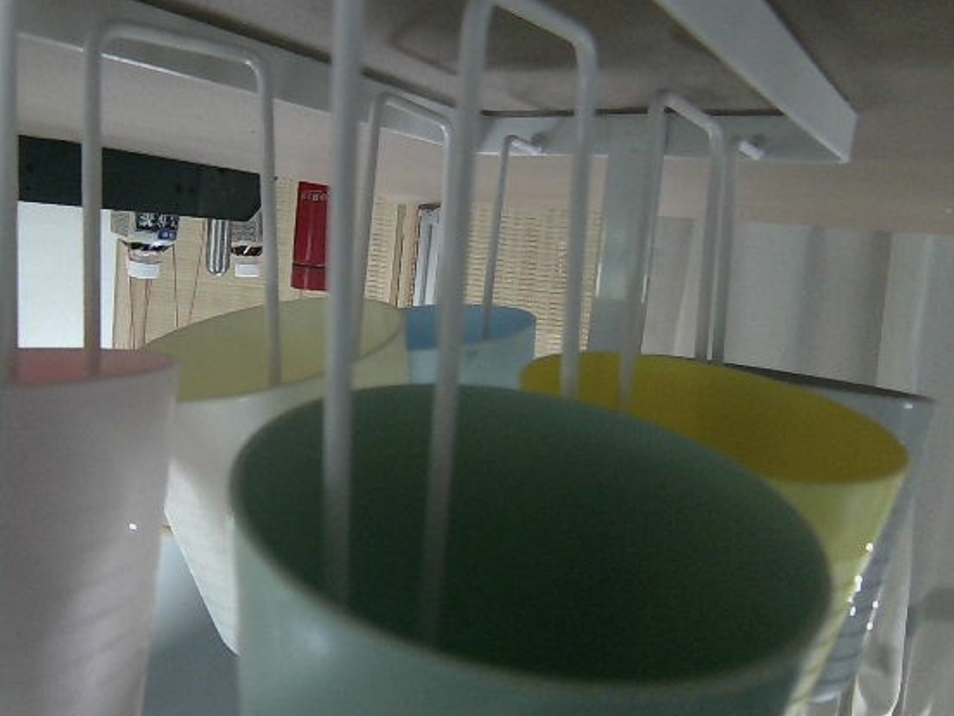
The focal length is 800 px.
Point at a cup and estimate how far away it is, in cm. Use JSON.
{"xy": [633, 581], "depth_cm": 15.4}
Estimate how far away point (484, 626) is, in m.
0.17
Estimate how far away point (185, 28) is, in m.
0.20
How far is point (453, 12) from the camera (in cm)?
17.0
